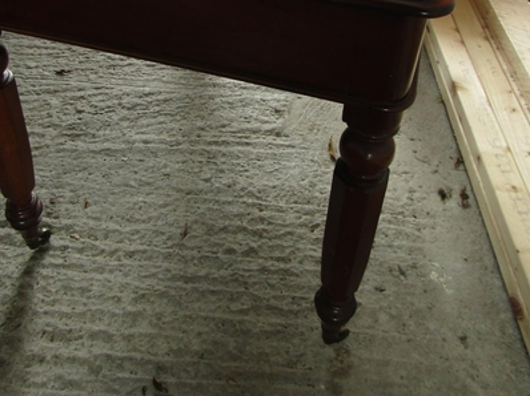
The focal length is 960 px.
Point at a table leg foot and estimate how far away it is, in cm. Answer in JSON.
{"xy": [354, 211], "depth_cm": 256.0}
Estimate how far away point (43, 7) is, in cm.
249.3
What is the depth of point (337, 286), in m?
2.72
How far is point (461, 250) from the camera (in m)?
3.15
